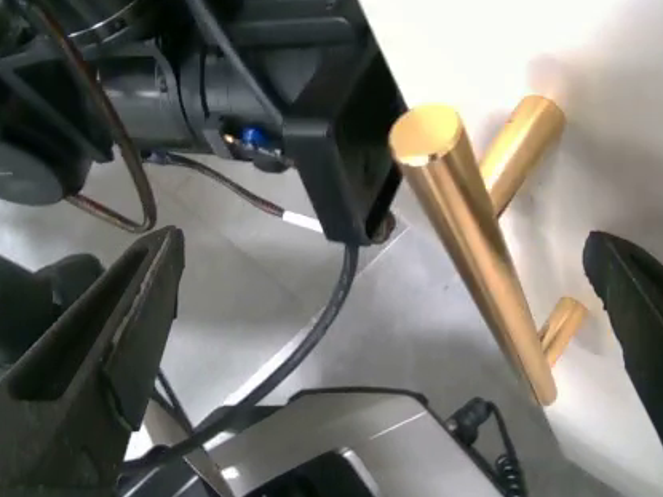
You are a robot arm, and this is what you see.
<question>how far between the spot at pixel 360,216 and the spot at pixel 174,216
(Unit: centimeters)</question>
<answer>I'd say 47.7 centimeters.</answer>
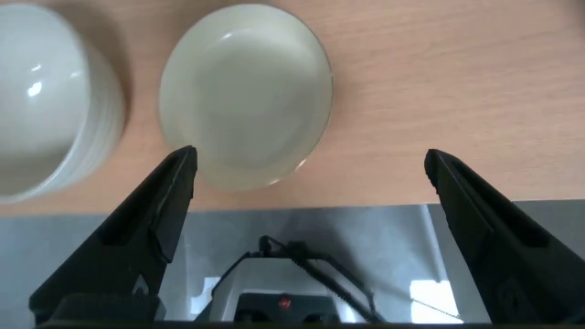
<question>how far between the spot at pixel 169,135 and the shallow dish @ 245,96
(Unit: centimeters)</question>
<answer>I'd say 7.1 centimeters.</answer>
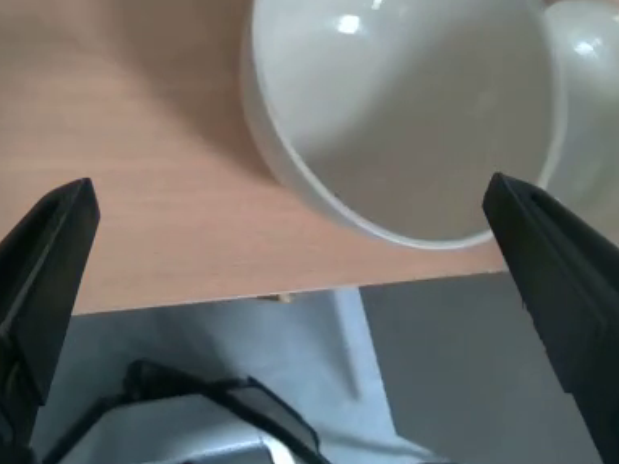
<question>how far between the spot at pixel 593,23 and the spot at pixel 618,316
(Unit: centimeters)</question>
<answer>I'd say 29.5 centimeters.</answer>
